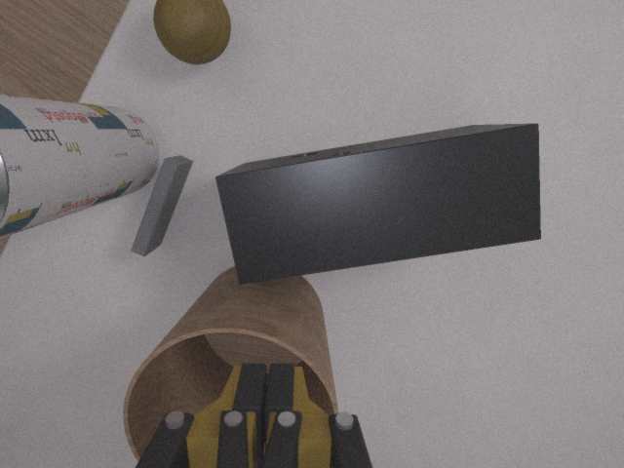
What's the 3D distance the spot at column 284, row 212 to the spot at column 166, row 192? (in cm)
8.5
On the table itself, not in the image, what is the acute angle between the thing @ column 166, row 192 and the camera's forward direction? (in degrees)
23
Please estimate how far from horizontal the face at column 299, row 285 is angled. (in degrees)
87
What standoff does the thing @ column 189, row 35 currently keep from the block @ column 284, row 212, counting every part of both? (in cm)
5.8
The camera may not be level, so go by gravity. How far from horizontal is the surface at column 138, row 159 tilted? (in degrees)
90
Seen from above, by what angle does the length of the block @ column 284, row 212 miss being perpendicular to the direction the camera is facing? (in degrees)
9
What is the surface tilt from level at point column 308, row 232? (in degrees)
0
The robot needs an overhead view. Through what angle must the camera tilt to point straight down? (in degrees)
15
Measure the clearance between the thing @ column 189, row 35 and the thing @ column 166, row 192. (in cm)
5.3
